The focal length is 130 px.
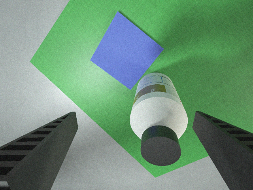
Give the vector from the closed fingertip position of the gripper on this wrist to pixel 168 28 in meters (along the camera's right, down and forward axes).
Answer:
(0.048, -0.106, 0.070)

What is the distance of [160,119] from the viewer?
11.1cm

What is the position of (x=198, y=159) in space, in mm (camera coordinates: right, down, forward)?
(139, 123, 255)

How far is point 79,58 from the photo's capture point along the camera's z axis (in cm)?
21.0

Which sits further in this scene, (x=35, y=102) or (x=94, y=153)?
(x=94, y=153)

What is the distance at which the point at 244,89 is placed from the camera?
7.49 inches

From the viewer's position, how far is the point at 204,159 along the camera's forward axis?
25.7cm

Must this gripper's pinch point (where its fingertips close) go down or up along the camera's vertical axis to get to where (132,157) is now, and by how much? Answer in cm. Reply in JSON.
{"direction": "down", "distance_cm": 11.4}

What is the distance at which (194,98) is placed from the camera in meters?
0.207

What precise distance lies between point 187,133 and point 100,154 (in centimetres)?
18.9

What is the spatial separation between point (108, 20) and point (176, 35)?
0.094 m

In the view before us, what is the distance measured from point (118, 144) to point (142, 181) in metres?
0.121

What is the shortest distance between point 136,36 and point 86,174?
0.342 metres

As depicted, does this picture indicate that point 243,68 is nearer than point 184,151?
Yes

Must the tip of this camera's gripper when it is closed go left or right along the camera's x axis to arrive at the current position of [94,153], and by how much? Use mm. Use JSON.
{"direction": "left", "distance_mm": 81}

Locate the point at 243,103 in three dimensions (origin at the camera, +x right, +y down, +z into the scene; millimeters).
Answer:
(174, 13, 198)

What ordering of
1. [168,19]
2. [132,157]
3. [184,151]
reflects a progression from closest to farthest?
[168,19] → [184,151] → [132,157]

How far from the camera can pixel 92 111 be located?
0.249m

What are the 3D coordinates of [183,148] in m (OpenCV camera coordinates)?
(0.108, 0.102, 0.251)

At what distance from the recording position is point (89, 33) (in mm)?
192

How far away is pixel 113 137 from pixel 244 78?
0.766 ft

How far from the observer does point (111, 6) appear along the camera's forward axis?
0.571 feet

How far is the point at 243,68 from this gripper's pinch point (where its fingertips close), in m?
0.177

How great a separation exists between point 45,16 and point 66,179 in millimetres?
382

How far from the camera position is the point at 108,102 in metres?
0.235

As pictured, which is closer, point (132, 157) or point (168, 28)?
point (168, 28)

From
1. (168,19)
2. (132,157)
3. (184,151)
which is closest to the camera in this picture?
(168,19)
